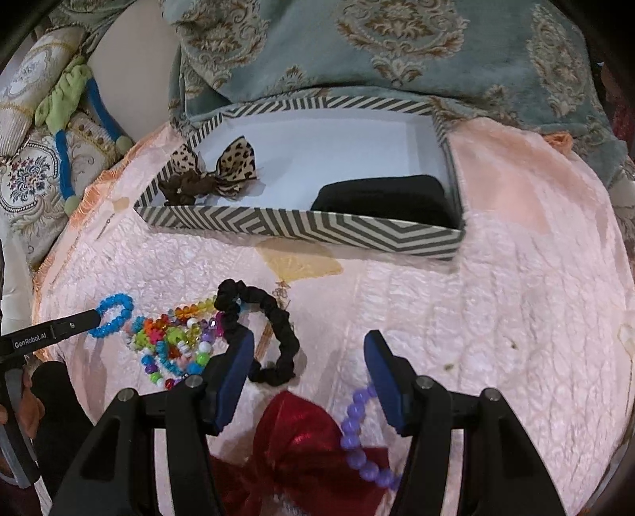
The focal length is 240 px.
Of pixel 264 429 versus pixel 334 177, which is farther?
pixel 334 177

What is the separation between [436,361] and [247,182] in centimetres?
23.8

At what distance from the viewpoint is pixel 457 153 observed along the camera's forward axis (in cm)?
22.2

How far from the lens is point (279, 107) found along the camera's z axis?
0.977ft

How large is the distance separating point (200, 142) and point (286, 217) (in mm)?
250

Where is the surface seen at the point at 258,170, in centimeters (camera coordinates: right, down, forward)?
(-5.4, -11.4, 25.5)

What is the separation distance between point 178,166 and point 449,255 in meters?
0.30

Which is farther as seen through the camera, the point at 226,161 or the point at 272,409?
the point at 226,161

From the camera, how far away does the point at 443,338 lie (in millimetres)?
129

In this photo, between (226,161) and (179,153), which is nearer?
(226,161)

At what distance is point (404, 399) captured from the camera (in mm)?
69

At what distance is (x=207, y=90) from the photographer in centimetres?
34.9

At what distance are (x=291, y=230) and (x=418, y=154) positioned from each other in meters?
0.17

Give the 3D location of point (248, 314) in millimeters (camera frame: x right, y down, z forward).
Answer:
(-41, 31, 166)

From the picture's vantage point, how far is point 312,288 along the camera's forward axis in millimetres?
168

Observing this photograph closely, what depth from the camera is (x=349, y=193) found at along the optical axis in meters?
0.17

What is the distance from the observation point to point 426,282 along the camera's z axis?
0.15 metres

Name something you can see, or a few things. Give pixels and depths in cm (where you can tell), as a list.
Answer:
- black scrunchie [281, 326]: 13.5 cm
- purple bead bracelet [353, 421]
- red bow [301, 432]: 9.7 cm
- striped box [318, 228]: 16.9 cm
- teal patterned blanket [397, 47]
- leopard-print bow [238, 158]: 22.3 cm
